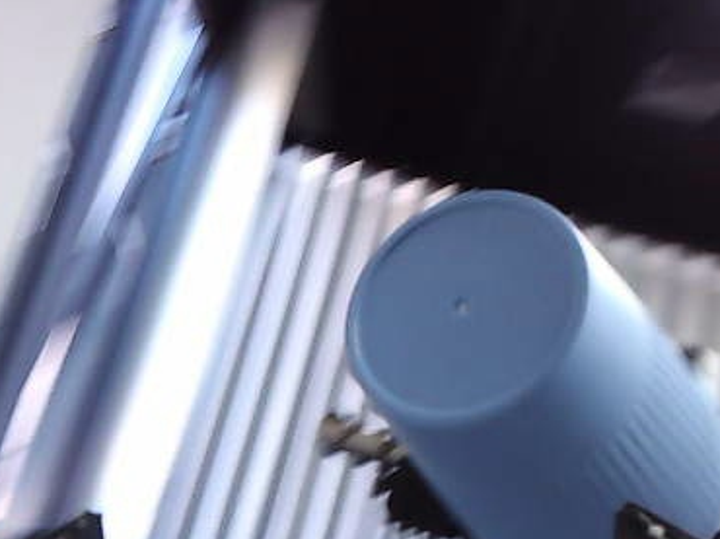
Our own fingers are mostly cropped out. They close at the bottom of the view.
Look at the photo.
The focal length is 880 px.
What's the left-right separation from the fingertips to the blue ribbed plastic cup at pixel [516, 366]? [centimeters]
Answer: Looks like 3.8 centimeters right.
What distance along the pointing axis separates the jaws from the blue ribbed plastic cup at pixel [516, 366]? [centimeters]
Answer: About 8.5 centimeters along the axis.
